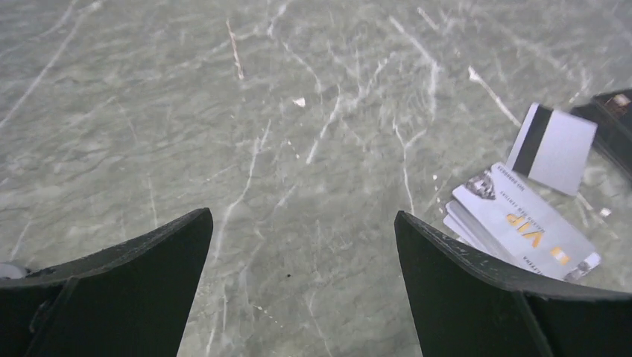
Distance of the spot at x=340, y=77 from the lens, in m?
It's 0.317 m away.
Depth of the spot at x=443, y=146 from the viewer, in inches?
Somewhere near 10.8 in.
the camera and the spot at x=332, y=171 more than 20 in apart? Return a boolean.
false
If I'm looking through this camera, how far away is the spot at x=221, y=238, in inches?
Approximately 9.0 in.
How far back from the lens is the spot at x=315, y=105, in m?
Looks like 0.296 m.
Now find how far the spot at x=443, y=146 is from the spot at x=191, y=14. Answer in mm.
approx 318 mm
